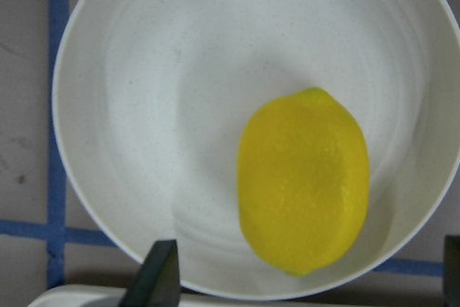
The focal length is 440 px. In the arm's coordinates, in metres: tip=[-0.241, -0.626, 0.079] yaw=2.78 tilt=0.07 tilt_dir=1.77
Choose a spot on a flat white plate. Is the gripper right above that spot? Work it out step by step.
Flat white plate: at (161, 52)
Where the gripper would land: (302, 219)
Error right in the image ≈ -0.065 m
Error up in the image ≈ 0.067 m
Image right, in the arm's axes = (cos(yaw), sin(yaw)) = (cos(2.78), sin(2.78)) = (-0.935, 0.354)
Image up, in the arm's axes = (-sin(yaw), cos(yaw)) = (-0.354, -0.935)
Move = error right × image right + error up × image up = -0.065 × (-0.935, 0.354) + 0.067 × (-0.354, -0.935) = (0.037, -0.086) m
Target = tip + move = (-0.241, -0.626) + (0.037, -0.086) = (-0.204, -0.712) m
Distance to move = √(0.037² + (-0.086)²) = 0.094 m
Lined up (within 0.02 m)? 0.094 ≥ 0.02, so no
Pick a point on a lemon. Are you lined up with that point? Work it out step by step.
Lemon: at (301, 179)
Where the gripper would land: (302, 219)
Error right in the image ≈ 0.000 m
Error up in the image ≈ 0.017 m
Image right, in the arm's axes = (cos(yaw), sin(yaw)) = (cos(2.78), sin(2.78)) = (-0.935, 0.354)
Image up, in the arm's axes = (-sin(yaw), cos(yaw)) = (-0.354, -0.935)
Move = error right × image right + error up × image up = 0.000 × (-0.935, 0.354) + 0.017 × (-0.354, -0.935) = (-0.006, -0.016) m
Target = tip + move = (-0.241, -0.626) + (-0.006, -0.016) = (-0.247, -0.642) m
Distance to move = √((-0.006)² + (-0.016)²) = 0.017 m
Lined up (within 0.02 m)? 0.017 < 0.02, so yes
